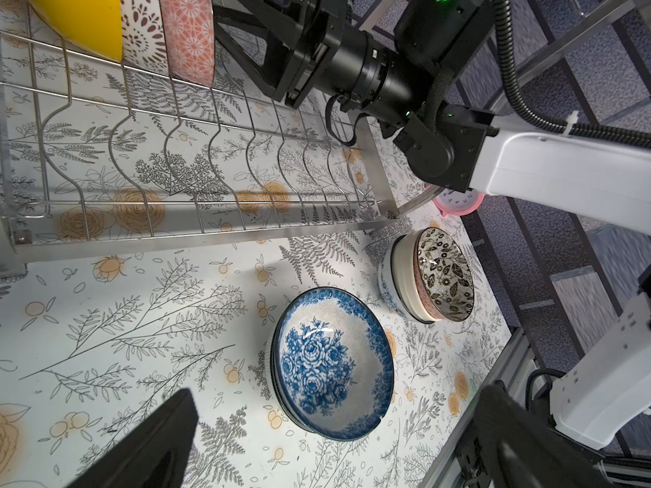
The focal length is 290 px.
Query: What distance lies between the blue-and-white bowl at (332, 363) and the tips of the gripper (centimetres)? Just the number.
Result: 21.1
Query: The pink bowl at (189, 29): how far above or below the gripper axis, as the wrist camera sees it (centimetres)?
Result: 12.2 up
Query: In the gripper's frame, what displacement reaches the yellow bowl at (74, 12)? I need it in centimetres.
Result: 17.6 to the left, 12.7 up and 17.7 forward
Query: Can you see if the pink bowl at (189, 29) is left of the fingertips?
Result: Yes.
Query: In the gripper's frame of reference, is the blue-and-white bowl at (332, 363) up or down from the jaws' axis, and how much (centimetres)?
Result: 15.3 down
